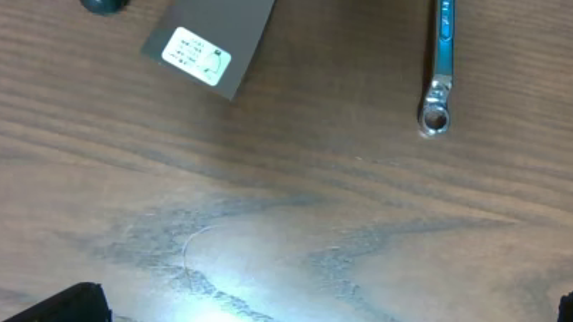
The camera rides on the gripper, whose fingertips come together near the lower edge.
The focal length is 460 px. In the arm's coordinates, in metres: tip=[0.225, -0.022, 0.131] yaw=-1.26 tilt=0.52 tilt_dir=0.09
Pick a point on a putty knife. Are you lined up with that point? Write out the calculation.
Putty knife: pixel (207, 34)
Spot straight below the gripper: (299, 230)
Offset right in the picture ≈ -0.048 m
Offset up in the picture ≈ 0.096 m
Picture right, in the arm's axes = (cos(yaw), sin(yaw)) = (cos(-1.26), sin(-1.26)) = (0.306, -0.952)
Picture up, in the arm's axes = (-sin(yaw), cos(yaw)) = (0.952, 0.306)
Move = offset right × picture right + offset up × picture up = -0.048 × (0.306, -0.952) + 0.096 × (0.952, 0.306) = (0.077, 0.075) m
Goal = tip + move = (0.225, -0.022) + (0.077, 0.075) = (0.302, 0.053) m
Length of the move = √(0.077² + 0.075²) = 0.107 m
Lined up (within 0.02 m)? 0.107 ≥ 0.02, so no
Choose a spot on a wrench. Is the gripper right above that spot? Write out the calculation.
Wrench: pixel (435, 121)
Spot straight below the gripper: (299, 230)
Offset right in the picture ≈ 0.070 m
Offset up in the picture ≈ 0.056 m
Picture right, in the arm's axes = (cos(yaw), sin(yaw)) = (cos(-1.26), sin(-1.26)) = (0.306, -0.952)
Picture up, in the arm's axes = (-sin(yaw), cos(yaw)) = (0.952, 0.306)
Move = offset right × picture right + offset up × picture up = 0.070 × (0.306, -0.952) + 0.056 × (0.952, 0.306) = (0.075, -0.050) m
Goal = tip + move = (0.225, -0.022) + (0.075, -0.050) = (0.300, -0.072) m
Length of the move = √(0.075² + (-0.050)²) = 0.090 m
Lined up (within 0.02 m)? 0.090 ≥ 0.02, so no
